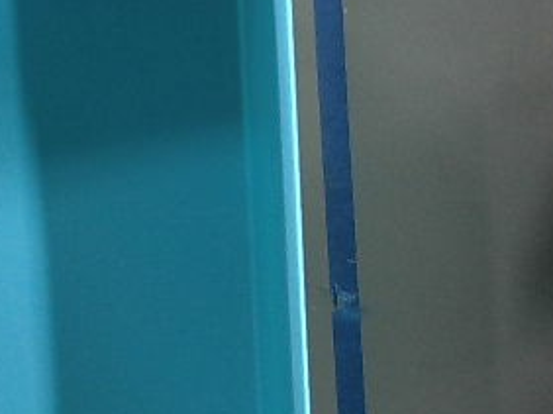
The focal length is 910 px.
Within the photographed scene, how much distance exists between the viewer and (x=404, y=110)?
328 mm

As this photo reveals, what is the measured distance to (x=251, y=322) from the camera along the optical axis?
332mm

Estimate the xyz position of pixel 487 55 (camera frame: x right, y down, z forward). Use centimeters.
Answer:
(7.4, -5.4, 32.7)

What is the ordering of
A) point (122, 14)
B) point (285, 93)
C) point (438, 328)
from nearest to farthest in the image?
point (285, 93)
point (122, 14)
point (438, 328)

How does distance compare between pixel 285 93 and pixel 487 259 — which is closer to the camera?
pixel 285 93

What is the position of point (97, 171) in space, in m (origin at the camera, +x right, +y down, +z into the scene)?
(-0.064, -0.013, 0.323)

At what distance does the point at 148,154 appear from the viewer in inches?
12.71

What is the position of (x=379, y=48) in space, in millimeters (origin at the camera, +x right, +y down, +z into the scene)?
(36, -57, 325)

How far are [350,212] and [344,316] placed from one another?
0.038 metres

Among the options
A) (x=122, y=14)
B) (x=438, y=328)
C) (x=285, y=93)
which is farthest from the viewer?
(x=438, y=328)

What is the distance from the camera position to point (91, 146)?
0.322m

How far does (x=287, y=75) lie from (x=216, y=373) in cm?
14.8

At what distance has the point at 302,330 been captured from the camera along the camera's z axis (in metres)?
0.228

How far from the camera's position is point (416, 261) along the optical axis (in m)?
0.334

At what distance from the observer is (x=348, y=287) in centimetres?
33.4

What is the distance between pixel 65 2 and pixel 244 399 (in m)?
0.157

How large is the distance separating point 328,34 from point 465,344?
0.401 feet

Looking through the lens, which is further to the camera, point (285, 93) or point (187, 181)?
point (187, 181)

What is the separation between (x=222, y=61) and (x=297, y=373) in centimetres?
13.2

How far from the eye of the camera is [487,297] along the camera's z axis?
33.7 centimetres

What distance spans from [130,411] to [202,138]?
103mm

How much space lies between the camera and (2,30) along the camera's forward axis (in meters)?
0.316
